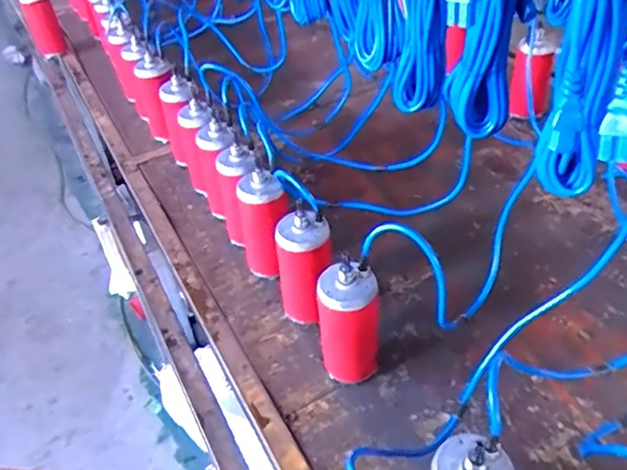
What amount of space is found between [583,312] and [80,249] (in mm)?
1796

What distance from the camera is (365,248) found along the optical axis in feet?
2.202

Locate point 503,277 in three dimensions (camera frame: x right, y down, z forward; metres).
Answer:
(0.315, 0.071, 0.924)

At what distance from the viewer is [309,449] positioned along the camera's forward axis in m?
0.723

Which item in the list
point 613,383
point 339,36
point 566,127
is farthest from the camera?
point 339,36

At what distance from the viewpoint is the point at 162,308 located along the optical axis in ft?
2.942

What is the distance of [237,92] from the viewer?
0.952m

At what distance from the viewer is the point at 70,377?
69.16 inches

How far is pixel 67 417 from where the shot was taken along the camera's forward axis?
5.449 feet

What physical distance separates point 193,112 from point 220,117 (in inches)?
2.55

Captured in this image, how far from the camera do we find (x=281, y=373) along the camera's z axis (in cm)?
80.8

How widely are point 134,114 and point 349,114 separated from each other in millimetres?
662

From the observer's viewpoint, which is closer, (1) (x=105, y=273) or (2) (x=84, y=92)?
(2) (x=84, y=92)

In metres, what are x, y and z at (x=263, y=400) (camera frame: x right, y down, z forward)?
(-0.068, 0.229, 0.780)

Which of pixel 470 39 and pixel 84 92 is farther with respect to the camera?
pixel 84 92

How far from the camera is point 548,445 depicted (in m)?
0.696

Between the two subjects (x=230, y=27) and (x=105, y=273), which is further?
(x=105, y=273)

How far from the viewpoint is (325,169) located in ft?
3.601

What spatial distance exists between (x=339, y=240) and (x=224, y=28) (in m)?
0.704

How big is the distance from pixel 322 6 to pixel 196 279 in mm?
505

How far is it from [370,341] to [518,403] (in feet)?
0.692

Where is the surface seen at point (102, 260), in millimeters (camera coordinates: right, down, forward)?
(-745, 91, 2030)

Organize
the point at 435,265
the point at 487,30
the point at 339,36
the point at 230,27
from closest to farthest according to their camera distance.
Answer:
the point at 487,30 → the point at 435,265 → the point at 339,36 → the point at 230,27
